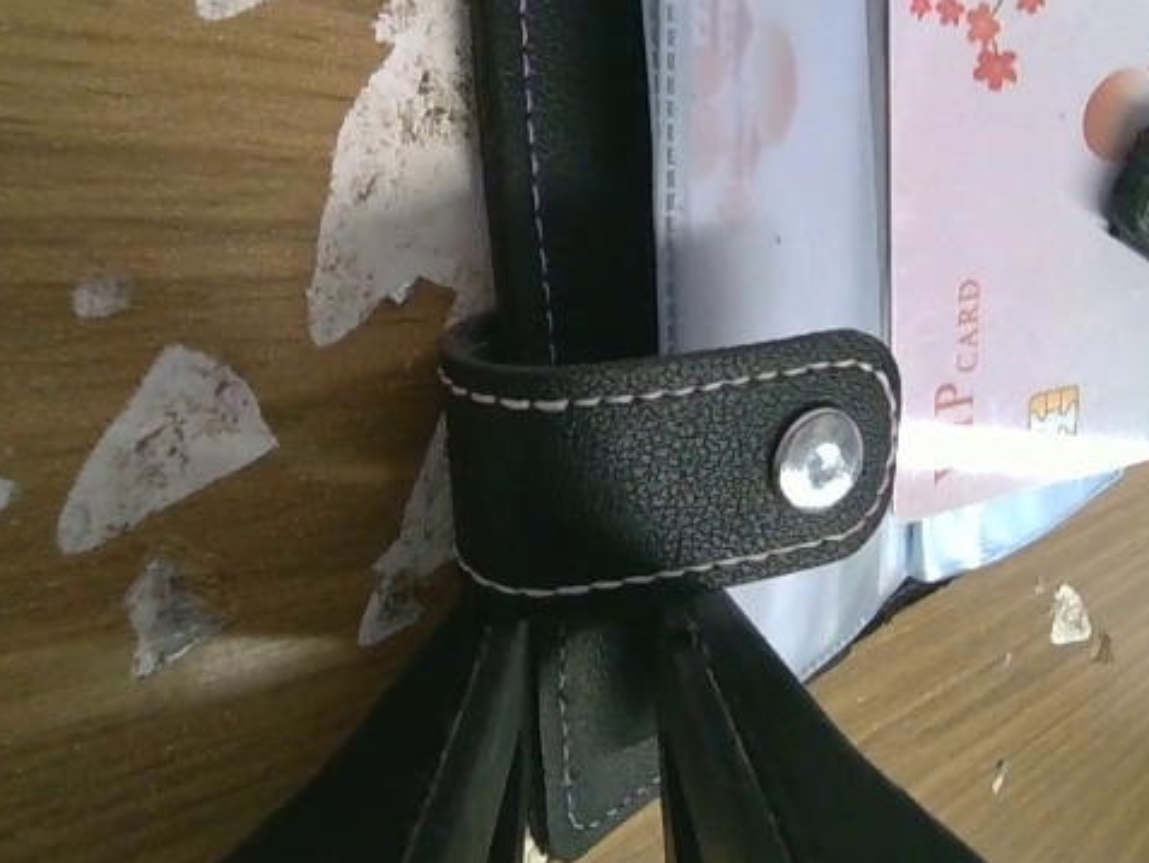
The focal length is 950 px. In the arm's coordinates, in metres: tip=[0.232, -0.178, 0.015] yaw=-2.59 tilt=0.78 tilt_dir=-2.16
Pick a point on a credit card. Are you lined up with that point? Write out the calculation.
Credit card: pixel (1022, 167)
Spot straight below the gripper: (537, 607)
Error right in the image ≈ 0.069 m
Error up in the image ≈ 0.046 m
Image right, in the arm's axes = (cos(yaw), sin(yaw)) = (cos(-2.59), sin(-2.59)) = (-0.852, -0.524)
Image up, in the arm's axes = (-sin(yaw), cos(yaw)) = (0.524, -0.852)
Move = error right · image right + error up · image up = 0.069 · (-0.852, -0.524) + 0.046 · (0.524, -0.852) = (-0.035, -0.075) m
Goal = tip + move = (0.232, -0.178) + (-0.035, -0.075) = (0.197, -0.253) m
Distance to move = √((-0.035)² + (-0.075)²) = 0.083 m
Lined up (within 0.02 m)? 0.083 ≥ 0.02, so no
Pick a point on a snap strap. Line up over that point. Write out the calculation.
Snap strap: pixel (661, 476)
Spot straight below the gripper: (537, 607)
Error right in the image ≈ -0.006 m (measured in the arm's xy plane; from this camera angle, the point appears right of the landing spot)
Error up in the image ≈ 0.021 m
Image right, in the arm's axes = (cos(yaw), sin(yaw)) = (cos(-2.59), sin(-2.59)) = (-0.852, -0.524)
Image up, in the arm's axes = (-sin(yaw), cos(yaw)) = (0.524, -0.852)
Move = error right · image right + error up · image up = -0.006 · (-0.852, -0.524) + 0.021 · (0.524, -0.852) = (0.016, -0.015) m
Goal = tip + move = (0.232, -0.178) + (0.016, -0.015) = (0.248, -0.193) m
Distance to move = √(0.016² + (-0.015)²) = 0.022 m
Lined up before the move (within 0.02 m)? 0.022 ≥ 0.02, so no
